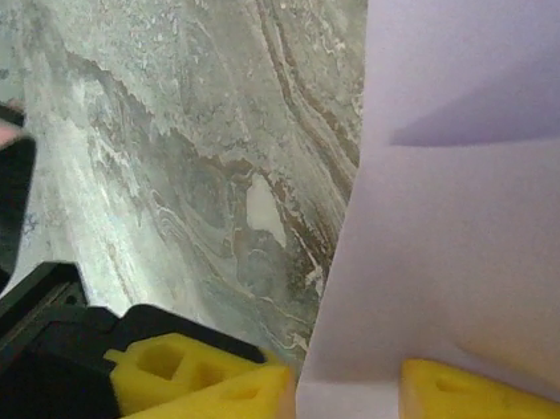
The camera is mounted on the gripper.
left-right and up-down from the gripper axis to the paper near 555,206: 26 mm to the right; 42 mm up.
